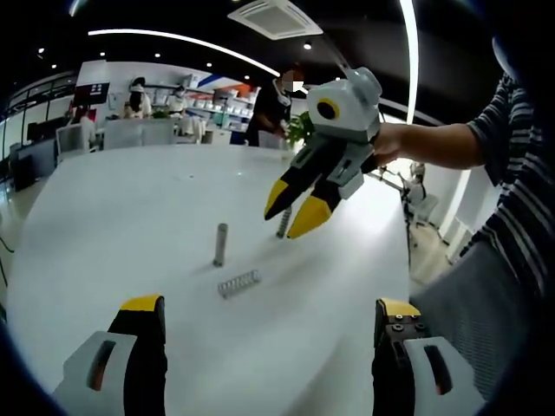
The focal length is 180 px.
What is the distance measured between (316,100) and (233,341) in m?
0.251

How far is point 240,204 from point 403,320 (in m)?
0.368

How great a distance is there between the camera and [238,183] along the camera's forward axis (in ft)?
1.734

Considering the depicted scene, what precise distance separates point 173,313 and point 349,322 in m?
0.197

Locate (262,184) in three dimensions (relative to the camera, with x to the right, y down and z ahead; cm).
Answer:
(-3.6, -9.8, 56.8)

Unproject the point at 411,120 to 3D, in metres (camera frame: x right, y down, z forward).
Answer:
(3.656, -2.538, 3.359)

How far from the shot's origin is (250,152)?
107.3 centimetres

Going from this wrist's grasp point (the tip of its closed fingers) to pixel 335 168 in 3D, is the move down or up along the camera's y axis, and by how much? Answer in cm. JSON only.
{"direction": "up", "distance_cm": 10.8}

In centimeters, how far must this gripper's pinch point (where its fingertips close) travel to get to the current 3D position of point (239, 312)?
7.9

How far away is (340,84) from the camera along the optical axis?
0.139 m

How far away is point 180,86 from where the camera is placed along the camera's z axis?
12.001 ft

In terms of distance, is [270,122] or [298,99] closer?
[270,122]

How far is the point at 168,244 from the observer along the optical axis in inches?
9.00

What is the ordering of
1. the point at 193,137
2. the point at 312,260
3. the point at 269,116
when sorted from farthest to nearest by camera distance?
1. the point at 193,137
2. the point at 269,116
3. the point at 312,260

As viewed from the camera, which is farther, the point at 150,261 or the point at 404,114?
the point at 404,114

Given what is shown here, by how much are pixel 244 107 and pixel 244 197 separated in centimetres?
558.6

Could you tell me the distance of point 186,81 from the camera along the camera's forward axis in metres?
3.764

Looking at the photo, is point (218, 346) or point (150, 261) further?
point (150, 261)

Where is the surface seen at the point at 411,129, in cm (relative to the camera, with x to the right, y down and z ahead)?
(20.0, -12.5, 19.0)

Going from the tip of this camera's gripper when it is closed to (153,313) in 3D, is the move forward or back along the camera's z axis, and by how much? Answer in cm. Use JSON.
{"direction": "back", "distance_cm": 4.3}

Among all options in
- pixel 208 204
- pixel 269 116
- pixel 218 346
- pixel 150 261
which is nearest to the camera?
pixel 218 346

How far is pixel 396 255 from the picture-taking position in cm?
35.7

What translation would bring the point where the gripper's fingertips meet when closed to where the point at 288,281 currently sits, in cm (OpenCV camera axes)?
(1.5, 2.7, 11.3)

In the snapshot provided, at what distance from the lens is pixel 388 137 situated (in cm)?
18.1

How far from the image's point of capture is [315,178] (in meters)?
0.208

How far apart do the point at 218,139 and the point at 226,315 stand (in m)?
3.234

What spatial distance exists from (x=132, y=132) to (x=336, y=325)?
3.769ft
